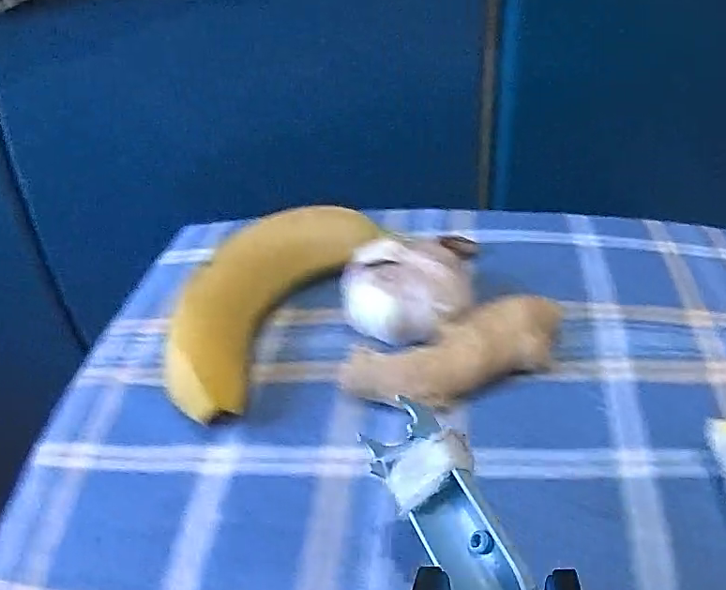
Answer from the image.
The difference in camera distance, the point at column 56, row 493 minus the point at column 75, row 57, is -16 cm.
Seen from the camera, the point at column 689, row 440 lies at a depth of 19 cm.
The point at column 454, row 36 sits 41 cm from the camera.
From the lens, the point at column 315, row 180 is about 46 cm away.
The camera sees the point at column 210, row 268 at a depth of 26 cm.
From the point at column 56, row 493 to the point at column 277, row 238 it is 15 cm.
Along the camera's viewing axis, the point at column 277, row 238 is 28 cm out.
